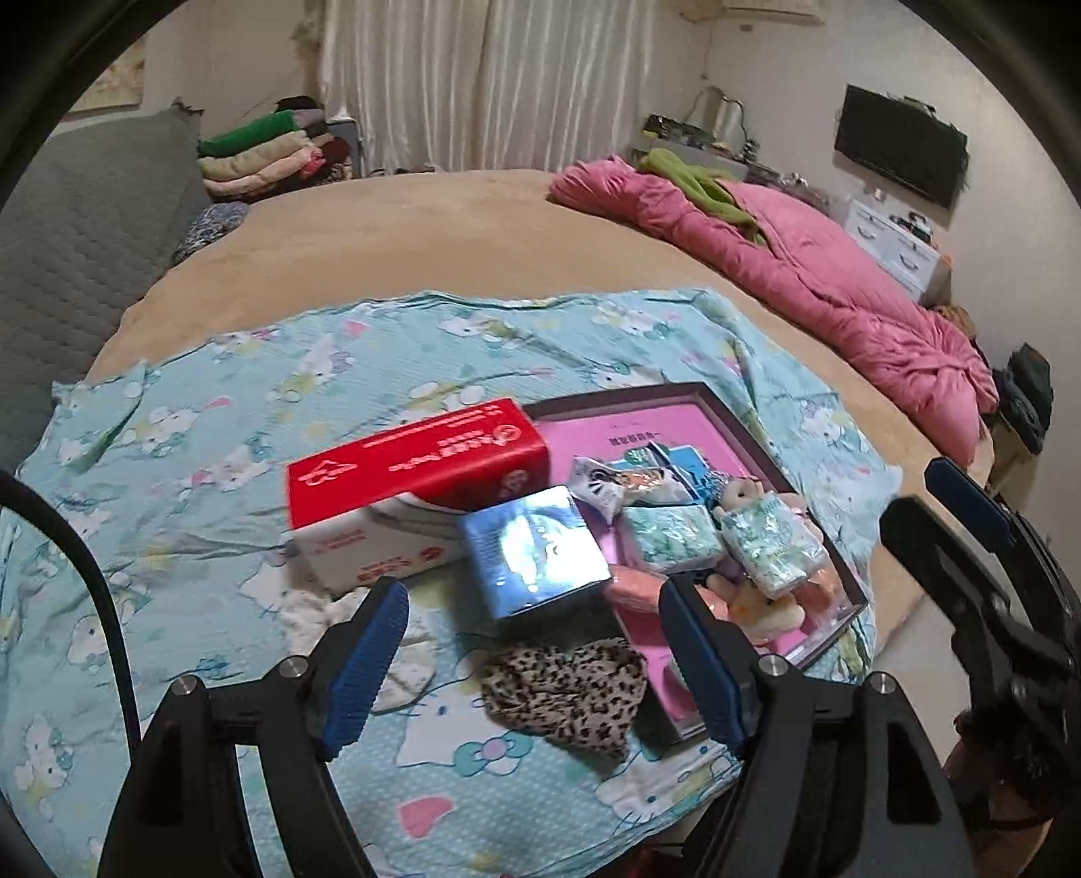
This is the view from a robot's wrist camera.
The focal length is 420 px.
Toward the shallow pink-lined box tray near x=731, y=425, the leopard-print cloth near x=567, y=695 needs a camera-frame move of 19.1 cm to the right, 19.1 cm up and 18.0 cm forward.
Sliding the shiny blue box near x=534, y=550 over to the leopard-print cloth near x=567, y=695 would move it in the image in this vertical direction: down.
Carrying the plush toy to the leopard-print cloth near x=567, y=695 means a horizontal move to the left in the frame.
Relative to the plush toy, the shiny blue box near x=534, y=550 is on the left in the image.
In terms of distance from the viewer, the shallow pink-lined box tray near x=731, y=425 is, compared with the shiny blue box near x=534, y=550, farther.
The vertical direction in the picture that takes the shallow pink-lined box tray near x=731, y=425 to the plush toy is down.
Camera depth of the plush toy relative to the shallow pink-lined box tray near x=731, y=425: closer.
